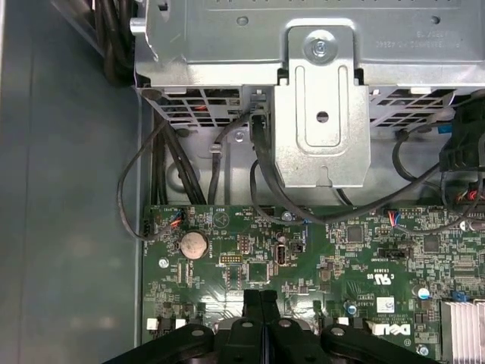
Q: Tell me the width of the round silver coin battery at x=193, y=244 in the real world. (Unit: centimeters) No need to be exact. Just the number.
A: 2
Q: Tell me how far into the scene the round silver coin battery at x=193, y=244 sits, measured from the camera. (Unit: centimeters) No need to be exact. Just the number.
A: 22
